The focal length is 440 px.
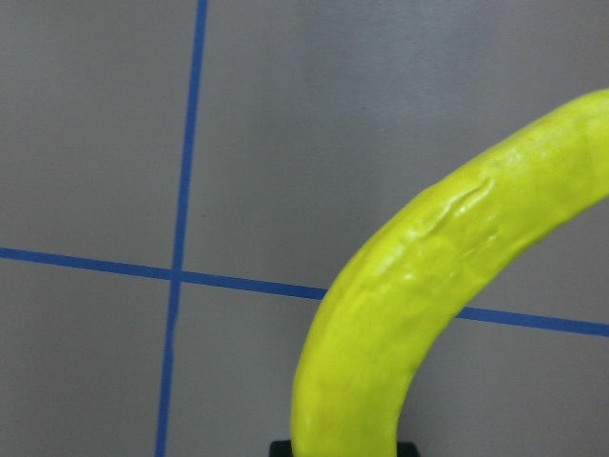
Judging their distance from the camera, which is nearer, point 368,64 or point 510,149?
point 510,149

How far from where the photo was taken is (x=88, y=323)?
0.420 meters

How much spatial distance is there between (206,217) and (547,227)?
33.4 cm

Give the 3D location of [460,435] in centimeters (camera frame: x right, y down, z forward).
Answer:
(13.1, 17.7, 37.1)

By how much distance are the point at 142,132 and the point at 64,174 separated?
0.292ft

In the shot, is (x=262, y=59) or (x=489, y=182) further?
(x=262, y=59)

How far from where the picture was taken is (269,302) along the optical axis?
0.395 meters

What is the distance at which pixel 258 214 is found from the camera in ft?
1.303

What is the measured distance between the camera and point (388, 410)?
11.3 cm

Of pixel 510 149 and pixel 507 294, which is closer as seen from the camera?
pixel 510 149

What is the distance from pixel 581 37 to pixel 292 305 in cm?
33.0

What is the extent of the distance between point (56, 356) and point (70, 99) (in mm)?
249

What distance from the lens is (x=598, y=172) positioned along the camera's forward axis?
10.0 centimetres

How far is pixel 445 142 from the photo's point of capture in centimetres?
37.4

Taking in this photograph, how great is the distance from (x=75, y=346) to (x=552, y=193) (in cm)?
44.1

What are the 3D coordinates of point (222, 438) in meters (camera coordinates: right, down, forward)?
(-0.075, 0.193, 0.400)

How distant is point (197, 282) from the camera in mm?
405

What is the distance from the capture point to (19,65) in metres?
0.432

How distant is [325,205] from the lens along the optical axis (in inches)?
15.29

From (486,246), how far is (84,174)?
410 mm

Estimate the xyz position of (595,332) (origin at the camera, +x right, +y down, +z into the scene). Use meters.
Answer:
(0.237, 0.086, 0.357)
